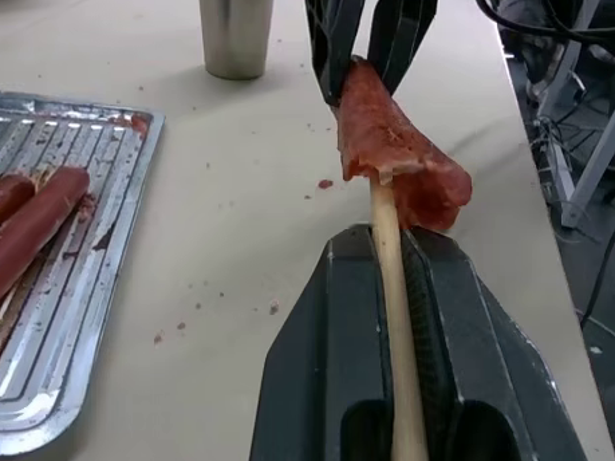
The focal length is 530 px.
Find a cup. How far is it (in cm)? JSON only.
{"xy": [237, 10], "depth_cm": 38.1}
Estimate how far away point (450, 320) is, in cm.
6.7
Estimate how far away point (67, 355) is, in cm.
18.7
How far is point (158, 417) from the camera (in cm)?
18.1
